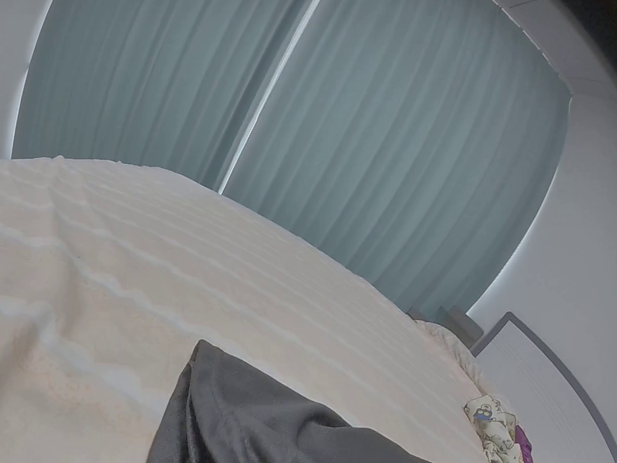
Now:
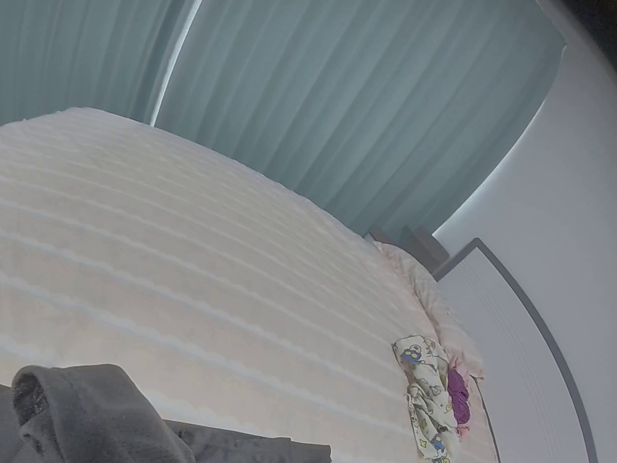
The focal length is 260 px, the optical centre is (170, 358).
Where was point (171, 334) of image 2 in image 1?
[330, 357]
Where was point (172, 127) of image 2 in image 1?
[238, 199]
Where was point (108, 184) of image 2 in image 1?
[217, 223]
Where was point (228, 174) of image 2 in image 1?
[300, 244]
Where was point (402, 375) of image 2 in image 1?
[476, 434]
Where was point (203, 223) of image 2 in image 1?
[305, 274]
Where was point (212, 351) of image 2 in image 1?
[365, 381]
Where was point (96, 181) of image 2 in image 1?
[206, 218]
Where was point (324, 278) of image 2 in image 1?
[402, 341]
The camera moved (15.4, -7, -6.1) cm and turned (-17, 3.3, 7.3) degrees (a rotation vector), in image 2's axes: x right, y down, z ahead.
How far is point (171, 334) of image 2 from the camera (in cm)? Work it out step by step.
Match in image 1: (330, 357)
Lens distortion: too large to triangulate
Depth ≈ 31.5 cm
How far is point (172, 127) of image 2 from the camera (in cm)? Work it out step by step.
Match in image 1: (238, 199)
Lens distortion: too large to triangulate
Depth ≈ 103.8 cm
